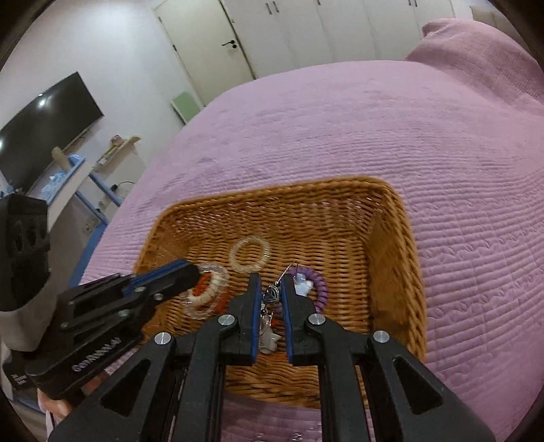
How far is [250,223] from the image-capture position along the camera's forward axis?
0.240m

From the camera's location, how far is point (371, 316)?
154 millimetres

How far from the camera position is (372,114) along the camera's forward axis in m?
0.380

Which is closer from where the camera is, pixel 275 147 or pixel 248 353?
pixel 248 353

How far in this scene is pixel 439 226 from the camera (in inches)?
7.37

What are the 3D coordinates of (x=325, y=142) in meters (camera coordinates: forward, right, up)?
(0.354, 0.100, 0.156)

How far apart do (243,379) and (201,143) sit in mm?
580

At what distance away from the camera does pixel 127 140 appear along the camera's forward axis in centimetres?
133.5

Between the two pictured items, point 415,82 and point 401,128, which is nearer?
point 401,128

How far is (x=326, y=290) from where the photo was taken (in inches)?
6.79

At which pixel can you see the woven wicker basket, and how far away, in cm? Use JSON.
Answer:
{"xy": [391, 238], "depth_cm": 15.1}

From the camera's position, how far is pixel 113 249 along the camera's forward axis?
377mm

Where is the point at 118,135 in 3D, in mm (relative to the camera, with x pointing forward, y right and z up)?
(1261, -1258, 754)

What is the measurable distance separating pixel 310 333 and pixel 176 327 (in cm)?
19.1

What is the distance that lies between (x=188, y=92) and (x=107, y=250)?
8.204 ft

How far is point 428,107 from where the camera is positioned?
1.146 feet

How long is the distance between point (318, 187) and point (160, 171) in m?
0.517

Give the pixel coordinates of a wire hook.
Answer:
(273, 293)

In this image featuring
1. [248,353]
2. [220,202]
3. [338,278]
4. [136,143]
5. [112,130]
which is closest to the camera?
[248,353]
